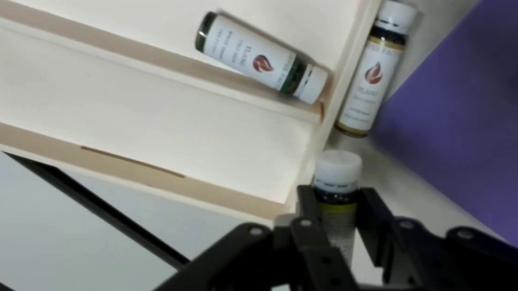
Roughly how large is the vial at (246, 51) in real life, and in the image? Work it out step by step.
True span ~ 7.8 cm
Edge pixels: (199, 27), (322, 90)
Span in the image = sqrt((322 - 199)**2 + (90 - 27)**2) = 138 px
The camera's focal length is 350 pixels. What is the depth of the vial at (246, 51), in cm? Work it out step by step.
Depth = focal length * true span / span in the image = 350 * 7.8 / 138 = 19.8 cm
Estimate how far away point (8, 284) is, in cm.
35.3
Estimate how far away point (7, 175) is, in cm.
28.5
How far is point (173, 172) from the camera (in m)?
0.26
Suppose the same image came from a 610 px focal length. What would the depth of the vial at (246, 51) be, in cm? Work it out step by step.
Depth = focal length * true span / span in the image = 610 * 7.8 / 138 = 34.5 cm
